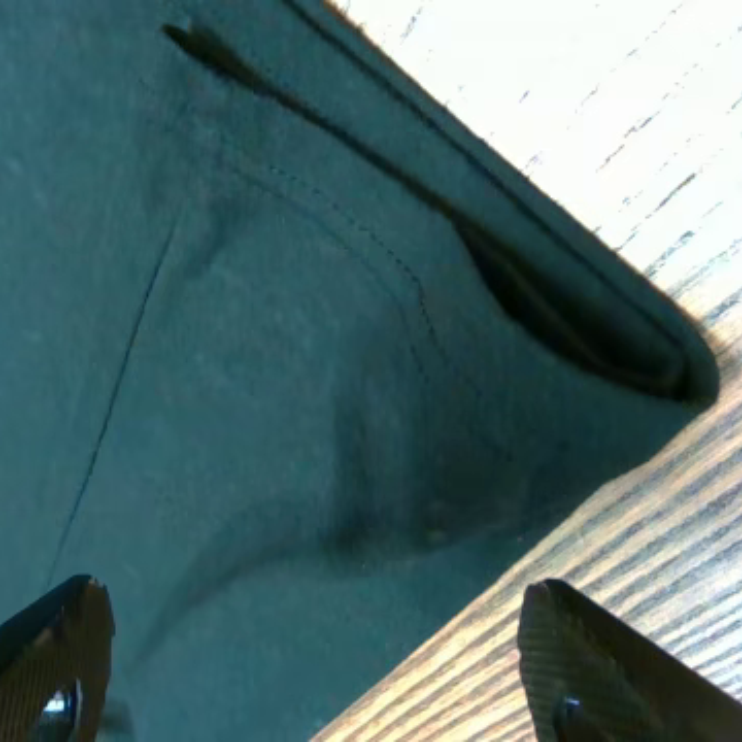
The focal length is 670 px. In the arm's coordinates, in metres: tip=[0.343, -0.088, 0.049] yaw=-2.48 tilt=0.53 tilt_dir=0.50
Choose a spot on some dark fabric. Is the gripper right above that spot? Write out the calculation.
Dark fabric: at (147, 322)
Going straight down, the gripper lands at: (449, 454)
Gap right in the image ≈ -0.087 m
Gap up in the image ≈ 0.016 m
Image right, in the arm's axes = (cos(yaw), sin(yaw)) = (cos(-2.48), sin(-2.48)) = (-0.789, -0.614)
Image up, in the arm's axes = (-sin(yaw), cos(yaw)) = (0.614, -0.789)
Move = gap right · image right + gap up · image up = -0.087 · (-0.789, -0.614) + 0.016 · (0.614, -0.789) = (0.078, 0.041) m
Goal = tip + move = (0.343, -0.088) + (0.078, 0.041) = (0.421, -0.047) m
Distance to move = √(0.078² + 0.041²) = 0.088 m
Lined up (within 0.02 m)? 0.088 ≥ 0.02, so no
